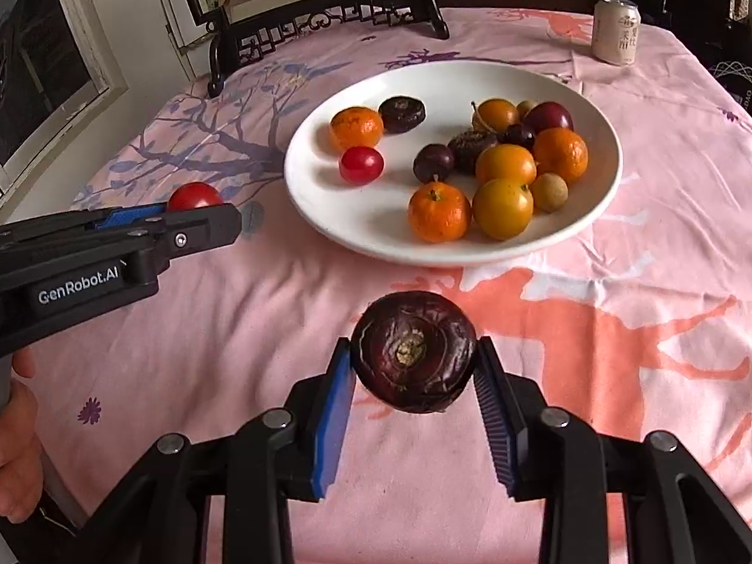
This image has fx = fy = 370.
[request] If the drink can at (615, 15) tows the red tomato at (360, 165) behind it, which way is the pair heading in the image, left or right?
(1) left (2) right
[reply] (2) right
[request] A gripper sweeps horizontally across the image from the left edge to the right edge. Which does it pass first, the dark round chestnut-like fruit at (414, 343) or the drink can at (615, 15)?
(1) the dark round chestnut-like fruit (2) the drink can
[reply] (1) the dark round chestnut-like fruit
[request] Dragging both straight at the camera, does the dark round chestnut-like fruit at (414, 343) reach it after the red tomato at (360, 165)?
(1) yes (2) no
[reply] (2) no
